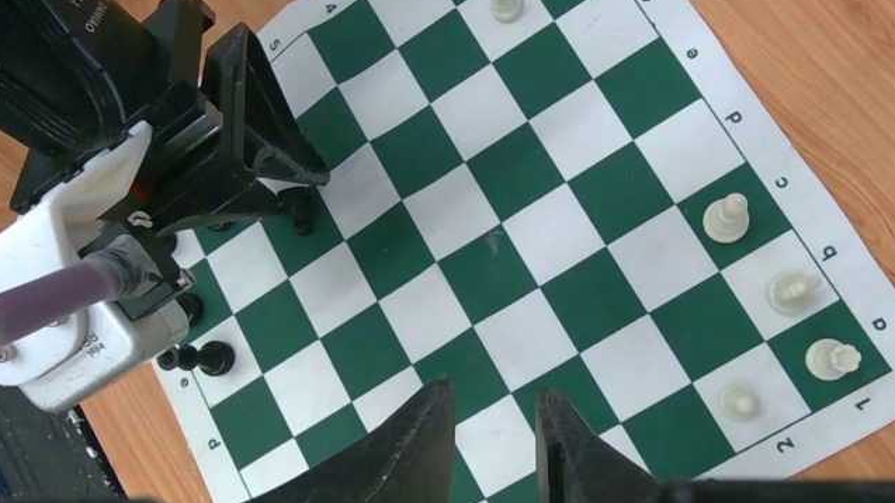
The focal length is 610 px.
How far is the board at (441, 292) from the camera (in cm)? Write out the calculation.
True size ≈ 33.3 cm
Edge pixels: (184, 429), (770, 118)
Size in the image = √((770 − 184)² + (429 − 118)²) = 663 px
Depth = focal length × true size ÷ size in the image = 610 × 33.3 ÷ 663 = 30.6 cm
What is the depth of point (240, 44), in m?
0.243
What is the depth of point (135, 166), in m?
0.182
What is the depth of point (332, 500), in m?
0.079
